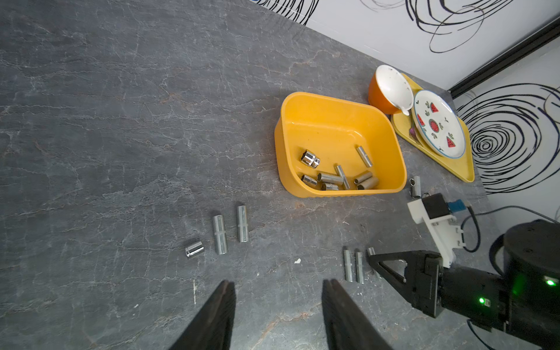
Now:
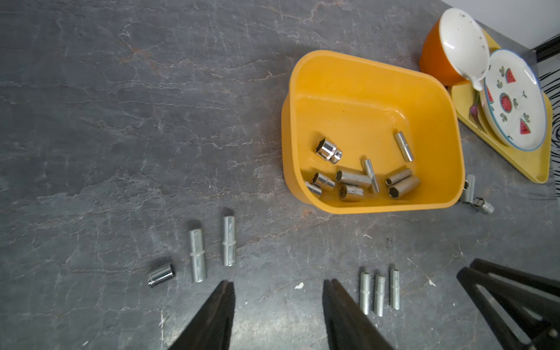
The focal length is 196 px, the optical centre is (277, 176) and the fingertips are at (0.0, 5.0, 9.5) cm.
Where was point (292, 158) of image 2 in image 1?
[287, 162]
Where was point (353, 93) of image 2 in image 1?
[323, 120]
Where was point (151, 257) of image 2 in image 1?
[185, 238]
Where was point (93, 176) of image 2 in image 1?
[142, 179]
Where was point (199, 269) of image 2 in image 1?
[222, 244]
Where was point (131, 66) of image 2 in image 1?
[168, 104]
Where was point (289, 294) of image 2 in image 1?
[290, 268]
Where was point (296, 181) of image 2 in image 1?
[292, 178]
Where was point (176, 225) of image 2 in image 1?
[202, 214]
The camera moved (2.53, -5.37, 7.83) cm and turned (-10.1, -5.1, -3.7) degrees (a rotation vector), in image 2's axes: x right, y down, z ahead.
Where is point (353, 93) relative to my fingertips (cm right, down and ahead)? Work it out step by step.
In image 1: (323, 120)
Lens distortion: small
Without the rotation = (323, 120) rotated by (10.1, 5.1, 3.7) degrees = (351, 82)
Disparity in y = 82 - 93 = -11 px
Pixels from centre = 82 - 176 = -94 px
Depth = (focal length * move down - pixels from centre * move ahead) / disparity = (196 * (-5.37) - (-94) * 7.83) / (-11) = (-1052.52 - (-736.02)) / (-11) = -316.5 / (-11) = 28.8 cm
Right of the camera: about 11.0 cm
Down from the camera: about -11.5 cm
From the fingertips = (right, down, depth) - fingertips = (11.0, -11.5, 28.8) - (0.0, 5.0, 9.5) = (11.0, -16.5, 19.3) cm
Between the fingers? no
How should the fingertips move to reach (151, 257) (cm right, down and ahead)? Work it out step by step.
In image 1: (185, 238)
Lens distortion: small
Without the rotation = (185, 238) rotated by (10.1, 5.1, 3.7) degrees = (206, 195)
Disparity in y = 195 - 257 = -62 px
Pixels from centre = 195 - 176 = 19 px
Depth = (focal length * move down - pixels from centre * move ahead) / disparity = (196 * (-5.37) - 19 * 7.83) / (-62) = (-1052.52 - 148.77) / (-62) = -1201.29 / (-62) = 19.4 cm
Right of the camera: about -12.5 cm
Down from the camera: about 7.5 cm
From the fingertips = (right, down, depth) - fingertips = (-12.5, 7.5, 19.4) - (0.0, 5.0, 9.5) = (-12.5, 2.5, 9.9) cm
Between the fingers? no
